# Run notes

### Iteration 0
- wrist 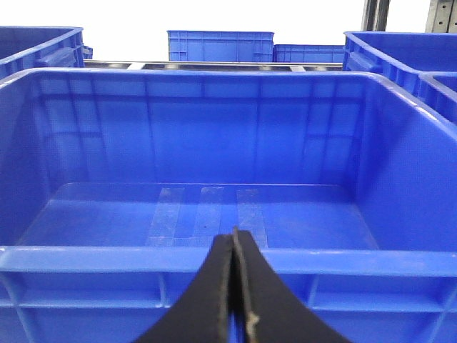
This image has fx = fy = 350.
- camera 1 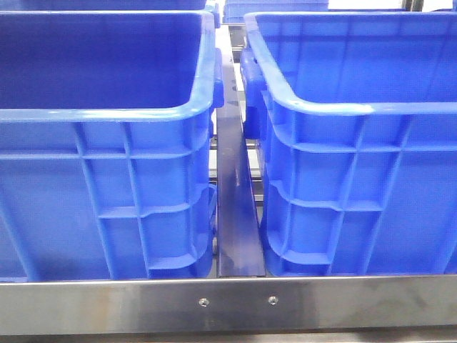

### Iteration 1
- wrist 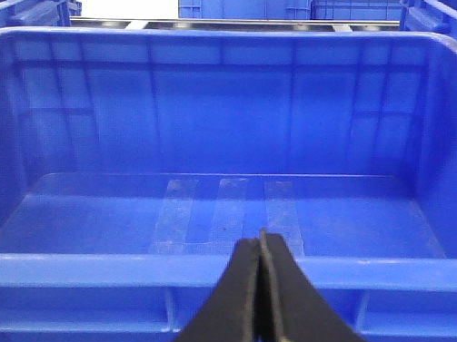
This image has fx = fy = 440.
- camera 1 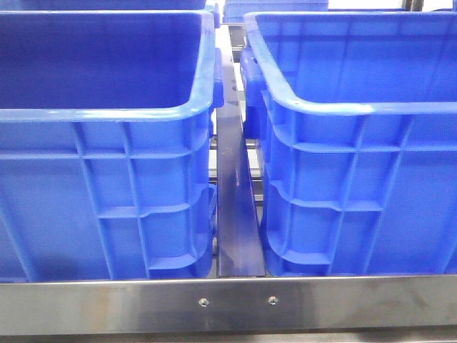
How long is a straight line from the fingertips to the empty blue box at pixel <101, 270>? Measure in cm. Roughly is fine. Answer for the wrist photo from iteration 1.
7
